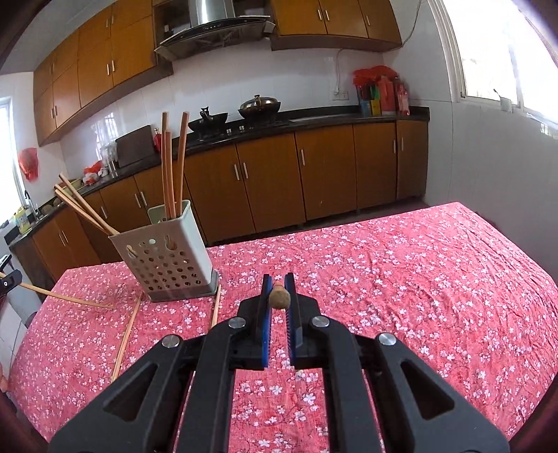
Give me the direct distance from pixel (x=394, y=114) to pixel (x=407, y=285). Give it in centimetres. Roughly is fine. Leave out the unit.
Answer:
168
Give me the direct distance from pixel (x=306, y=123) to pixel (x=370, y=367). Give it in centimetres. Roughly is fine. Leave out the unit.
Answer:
145
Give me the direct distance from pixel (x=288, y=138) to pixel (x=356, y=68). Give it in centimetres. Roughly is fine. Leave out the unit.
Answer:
121
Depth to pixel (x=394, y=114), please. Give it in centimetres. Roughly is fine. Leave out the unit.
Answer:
140
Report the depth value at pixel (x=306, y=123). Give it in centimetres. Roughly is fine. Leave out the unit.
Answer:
131
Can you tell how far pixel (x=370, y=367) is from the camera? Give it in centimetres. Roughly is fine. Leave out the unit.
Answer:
6
